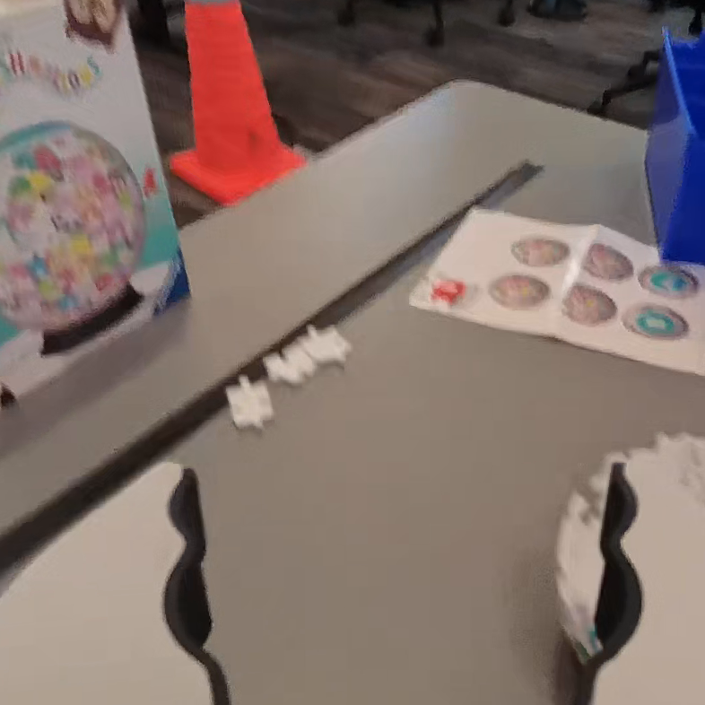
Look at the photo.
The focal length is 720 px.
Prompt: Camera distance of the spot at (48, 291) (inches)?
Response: Approx. 18.4 inches

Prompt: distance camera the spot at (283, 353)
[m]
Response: Approx. 0.498 metres

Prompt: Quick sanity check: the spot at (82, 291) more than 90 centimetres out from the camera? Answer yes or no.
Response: No

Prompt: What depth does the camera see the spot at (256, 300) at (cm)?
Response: Approx. 54.8 centimetres

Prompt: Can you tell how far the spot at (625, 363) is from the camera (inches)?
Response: Approx. 18.8 inches

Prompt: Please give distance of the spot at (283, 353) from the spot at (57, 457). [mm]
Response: Approx. 154 millimetres

